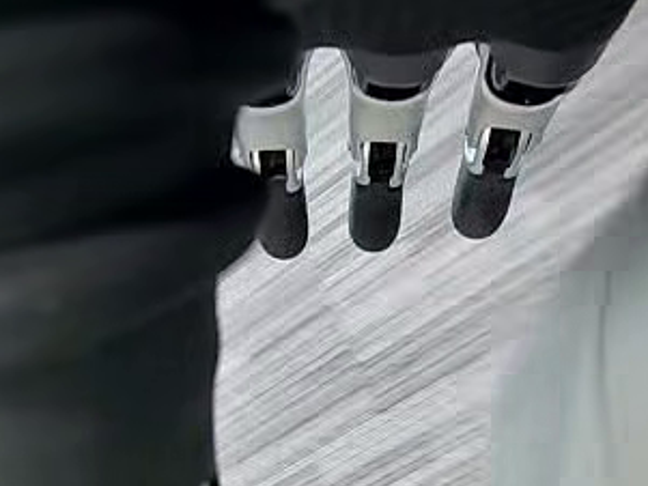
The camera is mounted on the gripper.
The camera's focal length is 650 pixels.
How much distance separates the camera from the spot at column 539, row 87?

~5.1in.

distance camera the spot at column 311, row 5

~2.8in.

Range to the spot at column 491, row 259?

~24.9in.

